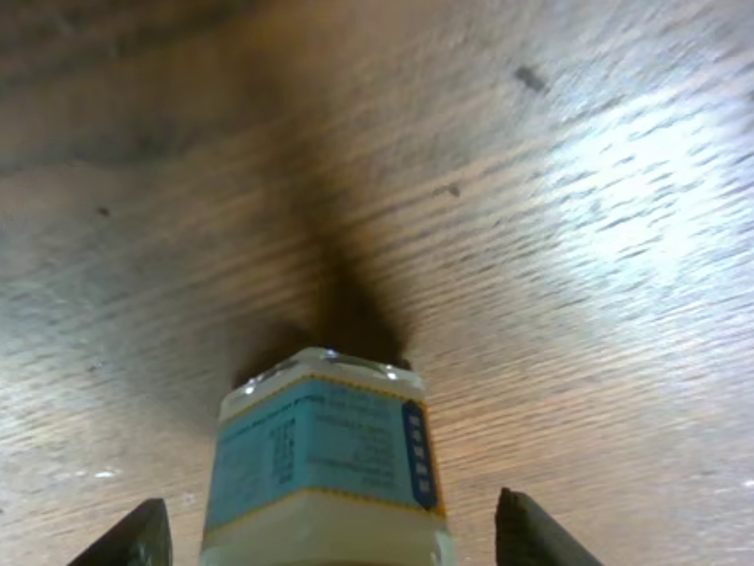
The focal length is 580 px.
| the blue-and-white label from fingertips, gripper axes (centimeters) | right: 0.3, up: 1.8, forward: 0.1 |
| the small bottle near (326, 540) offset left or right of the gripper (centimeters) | right: 0.2 |
